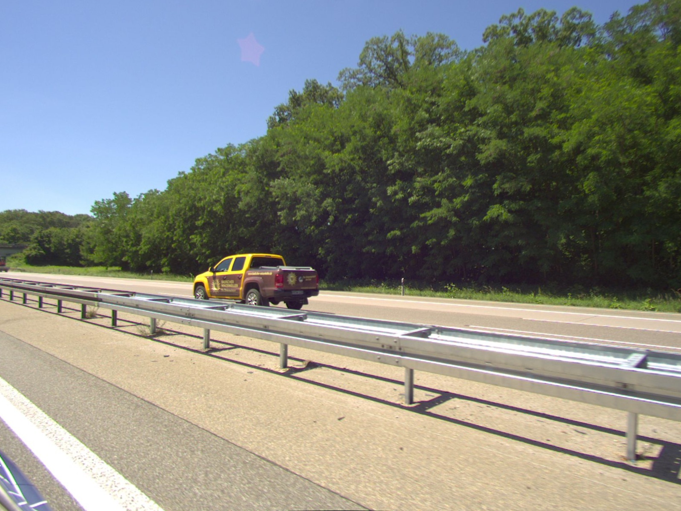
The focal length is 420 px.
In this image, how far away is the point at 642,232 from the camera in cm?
2240

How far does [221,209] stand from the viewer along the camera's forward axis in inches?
1705

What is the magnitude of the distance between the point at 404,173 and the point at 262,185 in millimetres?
13387

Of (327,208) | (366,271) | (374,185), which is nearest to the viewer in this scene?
(366,271)

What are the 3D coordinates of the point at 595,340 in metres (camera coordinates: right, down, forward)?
(5.35, 1.73, 8.90)

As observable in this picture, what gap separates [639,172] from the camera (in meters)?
25.9

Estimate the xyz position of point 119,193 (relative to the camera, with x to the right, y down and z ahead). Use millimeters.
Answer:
(-36034, -9898, 69345)

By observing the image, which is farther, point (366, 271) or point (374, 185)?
point (374, 185)

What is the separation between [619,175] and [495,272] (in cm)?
1120

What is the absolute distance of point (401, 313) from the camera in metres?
14.0

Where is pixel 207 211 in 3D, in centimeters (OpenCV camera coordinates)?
(-1429, -454, 4551)

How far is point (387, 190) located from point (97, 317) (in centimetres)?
2089

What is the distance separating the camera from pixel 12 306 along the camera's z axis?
1394 cm

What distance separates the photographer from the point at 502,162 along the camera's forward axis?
2902 centimetres

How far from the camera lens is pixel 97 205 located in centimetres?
7112

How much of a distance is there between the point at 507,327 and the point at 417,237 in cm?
2018

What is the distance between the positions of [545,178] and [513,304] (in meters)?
9.09

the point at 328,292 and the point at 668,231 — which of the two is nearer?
the point at 328,292

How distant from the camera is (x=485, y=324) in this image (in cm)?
1132

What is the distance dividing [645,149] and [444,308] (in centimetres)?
1802

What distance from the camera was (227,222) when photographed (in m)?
48.7

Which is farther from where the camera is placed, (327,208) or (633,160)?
(327,208)

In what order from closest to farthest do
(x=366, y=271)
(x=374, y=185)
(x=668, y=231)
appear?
1. (x=366, y=271)
2. (x=668, y=231)
3. (x=374, y=185)
